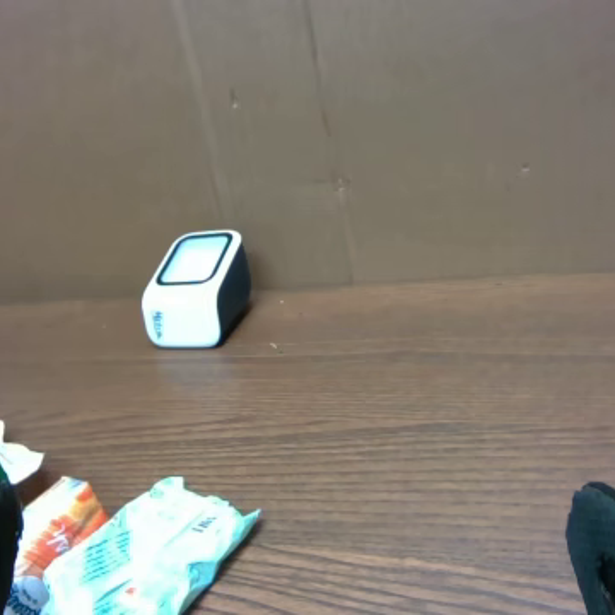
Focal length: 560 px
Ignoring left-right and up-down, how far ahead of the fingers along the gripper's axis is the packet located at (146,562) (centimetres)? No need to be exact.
Around 14 centimetres.
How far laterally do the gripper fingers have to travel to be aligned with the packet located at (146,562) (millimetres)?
Left: 89 millimetres.
